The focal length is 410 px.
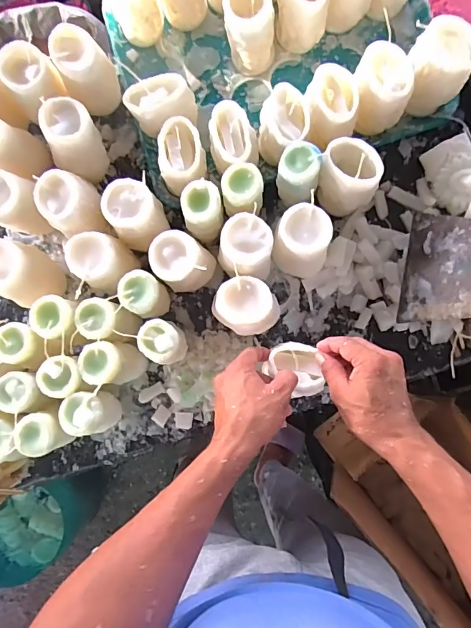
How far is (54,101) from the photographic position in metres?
0.506

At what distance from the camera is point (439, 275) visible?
0.531 m

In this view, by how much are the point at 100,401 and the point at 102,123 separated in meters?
0.412

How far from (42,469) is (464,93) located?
0.776 meters

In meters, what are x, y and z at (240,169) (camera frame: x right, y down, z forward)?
(0.006, -0.174, 0.503)

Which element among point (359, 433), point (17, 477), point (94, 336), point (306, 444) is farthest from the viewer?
point (306, 444)

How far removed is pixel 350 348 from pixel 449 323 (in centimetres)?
19.8

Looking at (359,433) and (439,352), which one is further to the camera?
(439,352)

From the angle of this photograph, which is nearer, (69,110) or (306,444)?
(69,110)

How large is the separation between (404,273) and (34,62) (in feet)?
1.804

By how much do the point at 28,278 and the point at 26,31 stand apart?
615 mm

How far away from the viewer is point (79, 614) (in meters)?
0.303

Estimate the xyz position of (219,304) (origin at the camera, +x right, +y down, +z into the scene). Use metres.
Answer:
(-0.019, -0.011, 0.499)

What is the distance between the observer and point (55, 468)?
57.8 cm

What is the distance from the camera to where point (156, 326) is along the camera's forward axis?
0.494m

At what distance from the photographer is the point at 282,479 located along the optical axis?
3.353ft

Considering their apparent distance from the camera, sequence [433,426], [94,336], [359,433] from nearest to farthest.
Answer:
[359,433]
[94,336]
[433,426]

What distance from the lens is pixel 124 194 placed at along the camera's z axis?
507 mm

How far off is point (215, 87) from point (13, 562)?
3.812 ft

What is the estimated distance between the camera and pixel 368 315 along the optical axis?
58.2cm

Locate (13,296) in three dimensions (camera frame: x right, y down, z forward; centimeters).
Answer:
(-27.8, -2.1, 51.3)

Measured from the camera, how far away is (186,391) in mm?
578

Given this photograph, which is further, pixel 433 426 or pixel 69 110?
pixel 433 426
